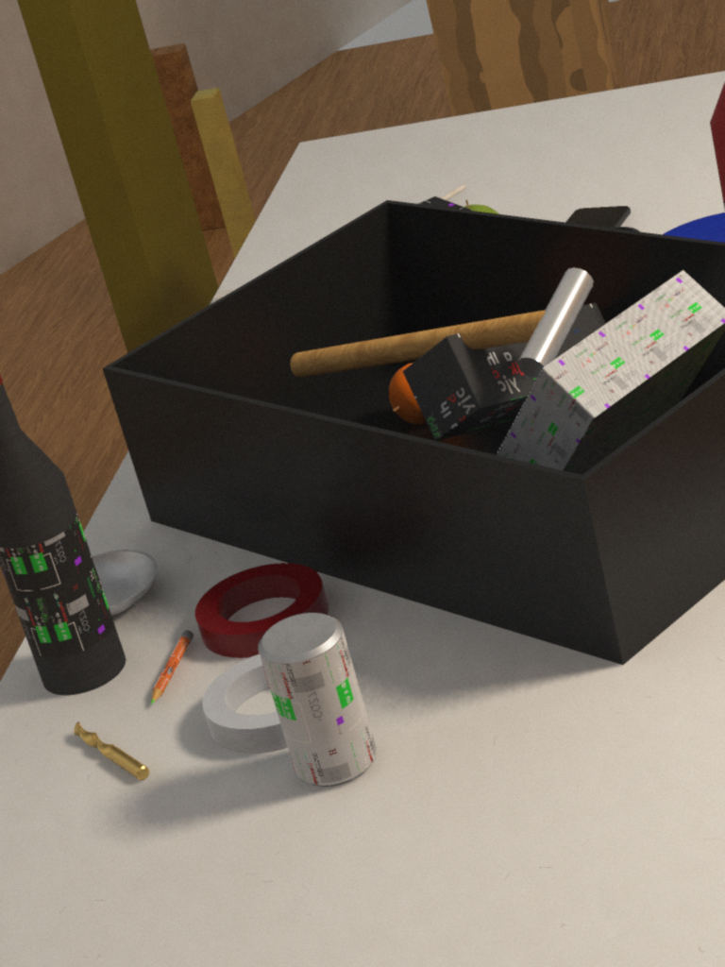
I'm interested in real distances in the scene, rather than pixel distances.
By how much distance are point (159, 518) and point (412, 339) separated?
1.047ft

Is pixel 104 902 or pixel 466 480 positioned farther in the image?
pixel 466 480

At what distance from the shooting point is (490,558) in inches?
70.82

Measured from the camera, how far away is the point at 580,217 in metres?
2.578

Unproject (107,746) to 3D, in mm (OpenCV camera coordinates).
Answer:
(-210, 216, 1801)

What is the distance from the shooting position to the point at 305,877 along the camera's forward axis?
1597 mm

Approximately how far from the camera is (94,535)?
2164 mm

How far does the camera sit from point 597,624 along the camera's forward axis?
1742 millimetres

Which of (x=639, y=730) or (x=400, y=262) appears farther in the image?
(x=400, y=262)

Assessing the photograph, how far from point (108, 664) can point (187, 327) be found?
1.291 feet

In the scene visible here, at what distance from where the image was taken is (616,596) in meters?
1.722

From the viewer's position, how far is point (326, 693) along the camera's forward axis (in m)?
1.650

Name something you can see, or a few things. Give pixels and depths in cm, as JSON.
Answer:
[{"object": "can", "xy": [317, 699], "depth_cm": 165.0}]

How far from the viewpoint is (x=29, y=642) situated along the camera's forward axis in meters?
1.899

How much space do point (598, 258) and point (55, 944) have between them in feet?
2.900

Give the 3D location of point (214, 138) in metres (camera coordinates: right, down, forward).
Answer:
(-0.290, -0.678, 4.309)

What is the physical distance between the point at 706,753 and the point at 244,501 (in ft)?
1.883
